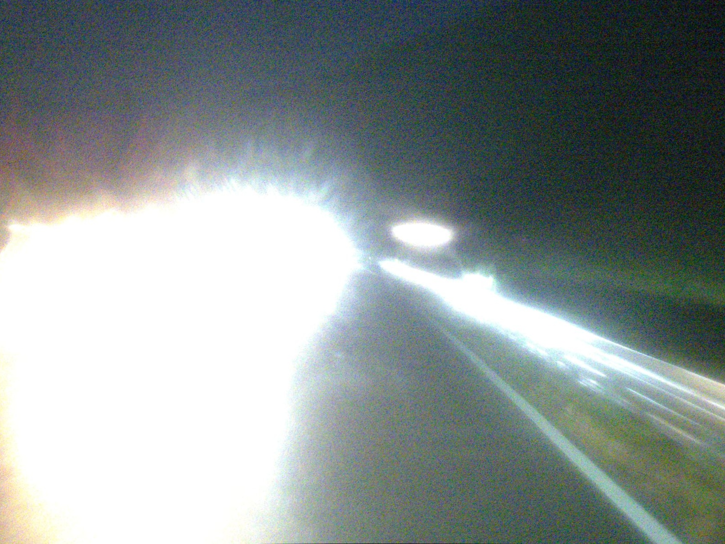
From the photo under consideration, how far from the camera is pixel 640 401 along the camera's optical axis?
44.8ft

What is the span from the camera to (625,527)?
8.73 m

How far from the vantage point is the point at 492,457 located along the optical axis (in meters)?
11.6

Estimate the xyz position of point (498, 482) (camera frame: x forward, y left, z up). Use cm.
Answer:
(1043, -91, -140)

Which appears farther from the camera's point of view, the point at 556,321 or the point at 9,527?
the point at 556,321

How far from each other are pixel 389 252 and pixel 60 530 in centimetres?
7037

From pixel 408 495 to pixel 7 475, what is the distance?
281cm

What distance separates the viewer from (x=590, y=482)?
1037 cm

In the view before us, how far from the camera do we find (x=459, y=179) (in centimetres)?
7856

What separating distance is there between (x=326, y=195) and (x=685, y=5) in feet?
138

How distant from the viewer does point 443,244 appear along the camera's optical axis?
78739 mm

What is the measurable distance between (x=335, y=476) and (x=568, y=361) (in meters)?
7.44

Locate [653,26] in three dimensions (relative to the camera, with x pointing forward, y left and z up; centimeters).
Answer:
(3759, -707, 592)

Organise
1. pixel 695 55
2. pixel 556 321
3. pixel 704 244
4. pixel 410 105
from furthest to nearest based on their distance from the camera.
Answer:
pixel 410 105
pixel 695 55
pixel 556 321
pixel 704 244

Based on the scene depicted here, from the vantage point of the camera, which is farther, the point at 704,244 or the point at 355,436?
the point at 704,244

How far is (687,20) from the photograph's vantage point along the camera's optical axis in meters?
37.6

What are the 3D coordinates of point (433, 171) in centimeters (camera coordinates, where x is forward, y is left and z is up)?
(7860, -362, 507)

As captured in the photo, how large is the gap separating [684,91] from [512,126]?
42995mm

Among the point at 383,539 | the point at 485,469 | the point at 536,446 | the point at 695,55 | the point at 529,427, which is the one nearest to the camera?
the point at 383,539

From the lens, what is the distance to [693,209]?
32.5 m

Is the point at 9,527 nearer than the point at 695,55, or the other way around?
the point at 9,527

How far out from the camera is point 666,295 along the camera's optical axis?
82.6 feet

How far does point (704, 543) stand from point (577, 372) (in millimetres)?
9309
